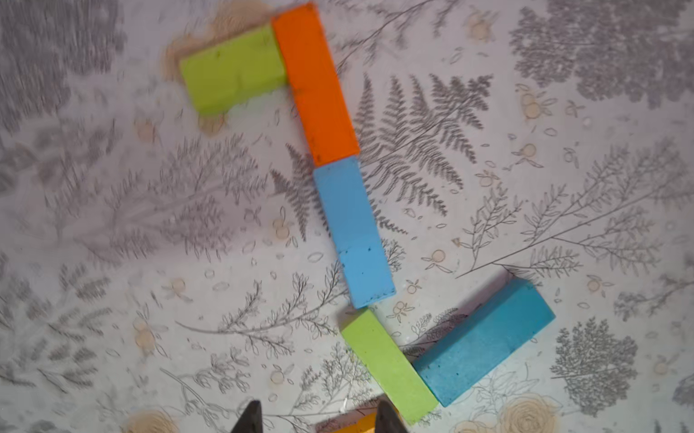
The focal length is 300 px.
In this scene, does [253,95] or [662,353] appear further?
[662,353]

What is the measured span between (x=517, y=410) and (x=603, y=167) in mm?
162

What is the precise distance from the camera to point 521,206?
0.697 feet

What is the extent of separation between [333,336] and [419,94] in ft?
0.529

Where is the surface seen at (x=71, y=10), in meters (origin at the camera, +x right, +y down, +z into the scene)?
(-0.180, -0.126, 0.193)

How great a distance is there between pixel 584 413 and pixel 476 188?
16.3 centimetres

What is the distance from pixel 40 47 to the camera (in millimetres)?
191

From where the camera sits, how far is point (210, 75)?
0.186 meters

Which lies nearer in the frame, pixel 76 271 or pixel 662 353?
pixel 76 271

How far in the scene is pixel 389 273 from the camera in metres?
0.191

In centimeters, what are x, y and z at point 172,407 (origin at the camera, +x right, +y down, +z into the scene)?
(-12.1, 12.4, 19.1)

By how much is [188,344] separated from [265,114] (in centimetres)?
15.4

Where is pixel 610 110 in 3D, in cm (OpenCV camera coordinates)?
(17.0, -6.3, 21.8)

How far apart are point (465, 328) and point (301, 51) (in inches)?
7.61

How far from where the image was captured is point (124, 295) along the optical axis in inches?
7.51

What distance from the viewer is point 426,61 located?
0.210 meters

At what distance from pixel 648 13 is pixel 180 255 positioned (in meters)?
0.336

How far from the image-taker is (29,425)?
183 mm

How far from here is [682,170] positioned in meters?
0.220

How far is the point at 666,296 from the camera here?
0.716ft
